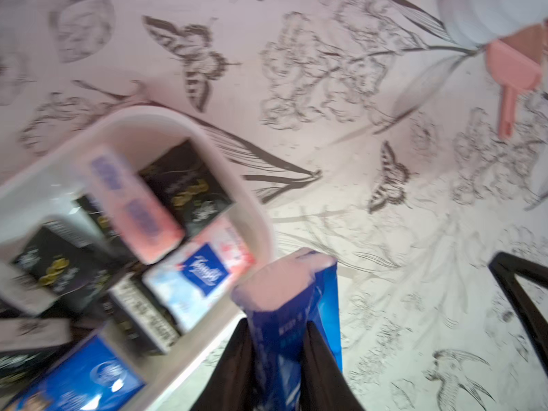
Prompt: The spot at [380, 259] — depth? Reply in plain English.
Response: From the viewpoint of this photo, the spot at [380, 259] is 28.2 cm away.

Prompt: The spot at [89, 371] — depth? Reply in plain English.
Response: From the viewpoint of this photo, the spot at [89, 371] is 16.2 cm away.

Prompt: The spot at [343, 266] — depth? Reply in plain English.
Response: From the viewpoint of this photo, the spot at [343, 266] is 26.9 cm away.

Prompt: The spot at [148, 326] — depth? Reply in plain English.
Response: From the viewpoint of this photo, the spot at [148, 326] is 17.5 cm away.

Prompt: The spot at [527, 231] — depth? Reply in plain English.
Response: From the viewpoint of this photo, the spot at [527, 231] is 35.2 cm away.

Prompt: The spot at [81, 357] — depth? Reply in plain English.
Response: From the viewpoint of this photo, the spot at [81, 357] is 16.2 cm away.

